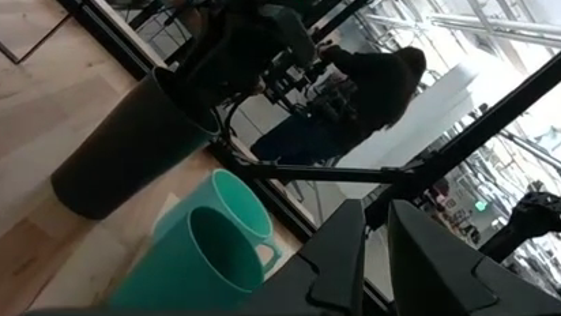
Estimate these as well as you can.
Query: Suppose the right side of the image were blacked out. Would the black cup at (158,127) be hidden?
Result: no
Query: If this photo were printed and then turned round through a full circle, which side would the black cup at (158,127) be on, left or right?
Result: left
